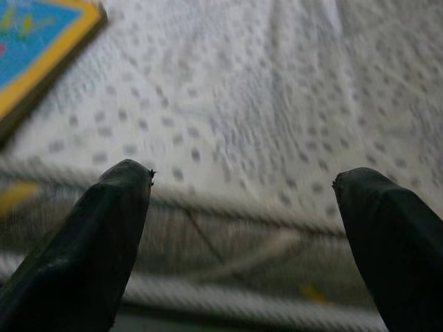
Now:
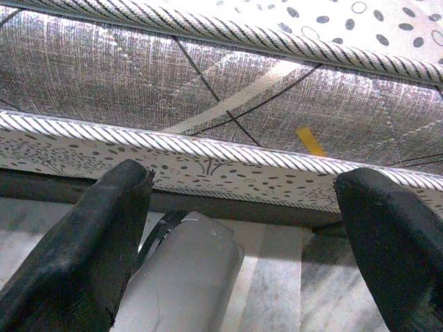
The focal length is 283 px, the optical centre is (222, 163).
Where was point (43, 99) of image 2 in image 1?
hidden
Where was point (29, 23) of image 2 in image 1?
hidden
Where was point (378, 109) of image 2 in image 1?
hidden
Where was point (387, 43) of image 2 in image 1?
hidden
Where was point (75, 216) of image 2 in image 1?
on the gripper
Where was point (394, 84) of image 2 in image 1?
hidden
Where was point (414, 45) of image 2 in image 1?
hidden
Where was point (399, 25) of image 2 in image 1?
hidden
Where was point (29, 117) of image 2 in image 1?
hidden
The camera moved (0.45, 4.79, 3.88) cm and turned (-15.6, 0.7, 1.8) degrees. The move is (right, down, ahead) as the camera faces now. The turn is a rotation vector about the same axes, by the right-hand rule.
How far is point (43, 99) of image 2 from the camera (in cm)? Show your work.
Same point in image 1: hidden, so can't triangulate
Depth ≈ 15.2 cm
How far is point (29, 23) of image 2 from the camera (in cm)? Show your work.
Same point in image 1: hidden, so can't triangulate
Depth ≈ 12.9 cm
